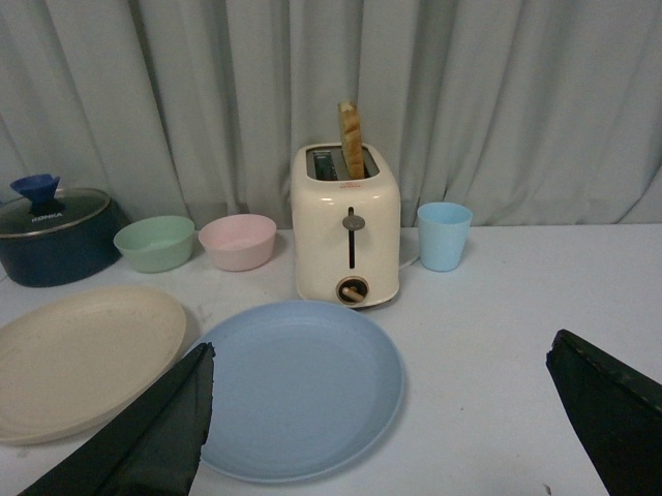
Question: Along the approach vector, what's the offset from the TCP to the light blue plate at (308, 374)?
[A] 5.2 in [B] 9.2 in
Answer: [B] 9.2 in

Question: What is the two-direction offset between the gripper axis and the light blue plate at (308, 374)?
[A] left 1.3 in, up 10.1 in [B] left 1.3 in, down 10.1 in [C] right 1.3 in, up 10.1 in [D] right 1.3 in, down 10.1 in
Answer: [B] left 1.3 in, down 10.1 in

